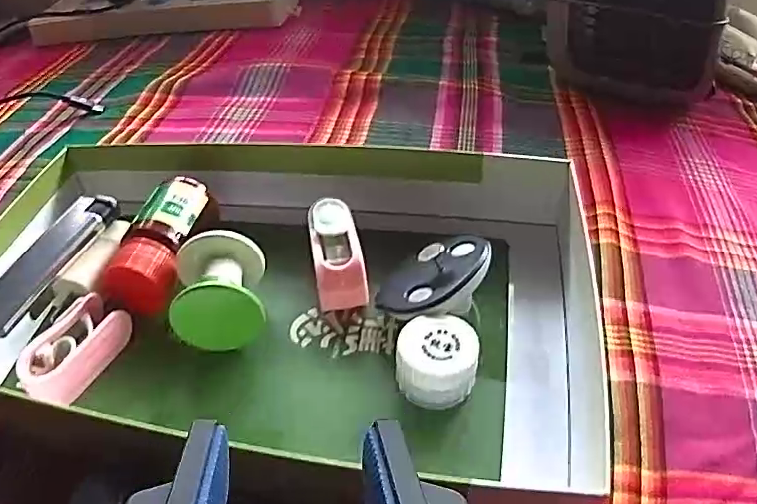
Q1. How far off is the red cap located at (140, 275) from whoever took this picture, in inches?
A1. It's roughly 8.9in from the lens.

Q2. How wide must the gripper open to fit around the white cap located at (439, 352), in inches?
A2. It measures about 1.0in.

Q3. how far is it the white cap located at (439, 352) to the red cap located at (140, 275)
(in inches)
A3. Just about 4.4in.

